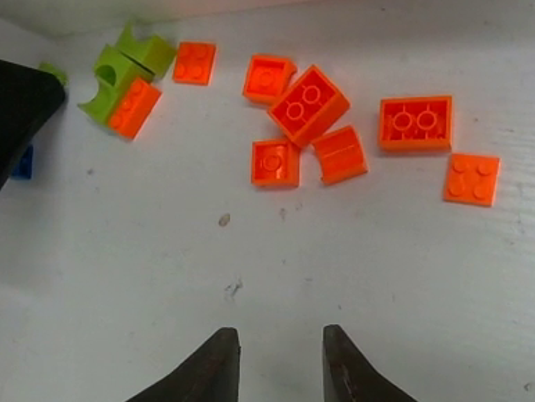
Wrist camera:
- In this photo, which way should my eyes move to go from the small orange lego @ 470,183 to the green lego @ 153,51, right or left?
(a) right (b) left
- b
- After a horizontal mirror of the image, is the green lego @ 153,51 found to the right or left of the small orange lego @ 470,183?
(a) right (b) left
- a
